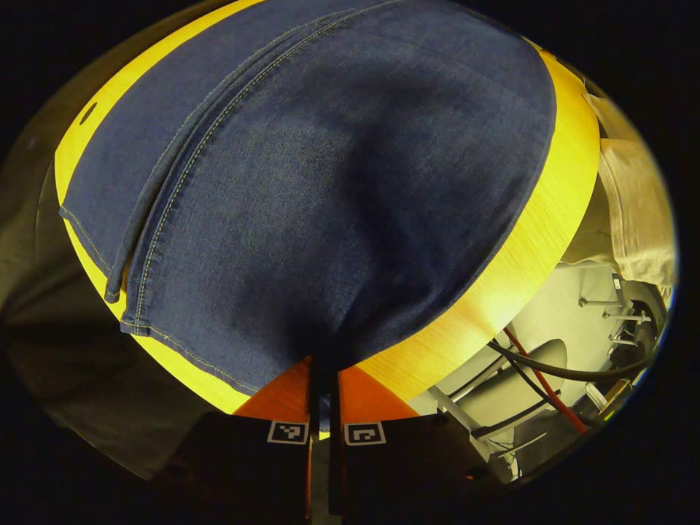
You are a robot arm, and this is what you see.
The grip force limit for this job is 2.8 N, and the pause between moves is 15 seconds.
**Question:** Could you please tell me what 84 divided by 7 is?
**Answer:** It is 12

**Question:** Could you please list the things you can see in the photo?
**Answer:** I can see blue denim jeans on a yellow wooden table, orange gripper tips with black-and-white square markers, black and red cables, and part of someone in beige clothing.

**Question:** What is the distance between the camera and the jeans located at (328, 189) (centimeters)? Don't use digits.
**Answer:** ten centimetres

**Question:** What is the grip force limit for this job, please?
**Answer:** 2.8 N

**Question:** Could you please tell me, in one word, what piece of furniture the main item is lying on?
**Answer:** Table

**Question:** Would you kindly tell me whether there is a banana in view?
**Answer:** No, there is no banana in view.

